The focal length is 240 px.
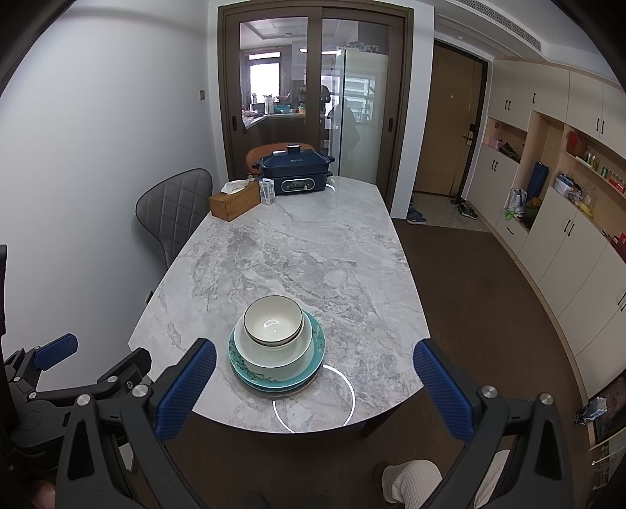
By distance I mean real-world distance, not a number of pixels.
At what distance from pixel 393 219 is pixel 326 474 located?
2528 millimetres

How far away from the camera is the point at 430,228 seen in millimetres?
2539

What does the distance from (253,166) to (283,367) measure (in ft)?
3.46

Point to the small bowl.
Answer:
(273, 321)

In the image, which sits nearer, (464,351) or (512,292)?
(464,351)

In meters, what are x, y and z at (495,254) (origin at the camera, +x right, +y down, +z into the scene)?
(2.199, -0.215, 2.266)

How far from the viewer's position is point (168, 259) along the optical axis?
120.1 cm

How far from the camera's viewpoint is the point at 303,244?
2.860 feet

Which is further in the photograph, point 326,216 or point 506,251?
point 506,251

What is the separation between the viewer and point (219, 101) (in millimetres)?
1677

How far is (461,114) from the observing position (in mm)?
2503

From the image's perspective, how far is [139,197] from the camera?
3.425 feet

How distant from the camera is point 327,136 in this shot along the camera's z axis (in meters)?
2.19

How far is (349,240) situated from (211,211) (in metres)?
0.66

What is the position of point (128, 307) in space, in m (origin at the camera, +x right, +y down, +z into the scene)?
(-1.012, 0.194, 1.019)

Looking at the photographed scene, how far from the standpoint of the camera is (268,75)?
169.1cm

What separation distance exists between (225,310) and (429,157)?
142.98 inches

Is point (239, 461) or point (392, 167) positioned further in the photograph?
point (392, 167)

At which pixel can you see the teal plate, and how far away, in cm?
[317,352], 48.0 cm
